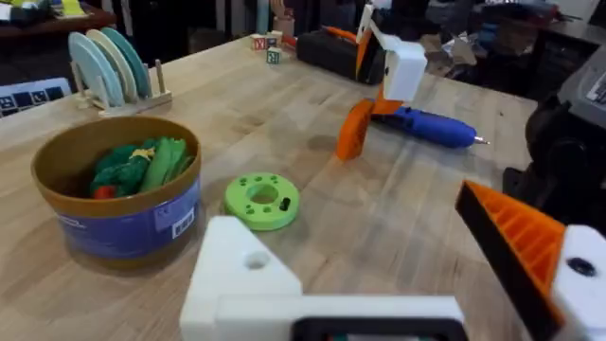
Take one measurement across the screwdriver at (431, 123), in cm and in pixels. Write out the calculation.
Real size ≈ 4.4 cm
Edges: (427, 139), (435, 114)
Size in the image = sqrt((435 - 427)^2 + (139 - 114)^2) = 26 px
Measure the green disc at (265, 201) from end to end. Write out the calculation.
Real size ≈ 8.4 cm
Edges: (224, 201), (298, 201)
Size in the image = 298 - 224 = 74 px
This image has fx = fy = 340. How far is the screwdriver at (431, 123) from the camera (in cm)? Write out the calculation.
Depth = focal length * real size / size in the image = 340 * 4.4 / 26 = 57.5 cm
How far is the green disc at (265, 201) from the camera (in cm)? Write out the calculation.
Depth = focal length * real size / size in the image = 340 * 8.4 / 74 = 38.6 cm
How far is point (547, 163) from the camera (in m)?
0.36
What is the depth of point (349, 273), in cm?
35.1
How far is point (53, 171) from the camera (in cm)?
31.8
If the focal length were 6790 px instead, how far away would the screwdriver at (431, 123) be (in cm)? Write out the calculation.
Depth = focal length * real size / size in the image = 6790 * 4.4 / 26 = 1149.1 cm
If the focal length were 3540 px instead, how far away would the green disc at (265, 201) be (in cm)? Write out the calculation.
Depth = focal length * real size / size in the image = 3540 * 8.4 / 74 = 401.8 cm
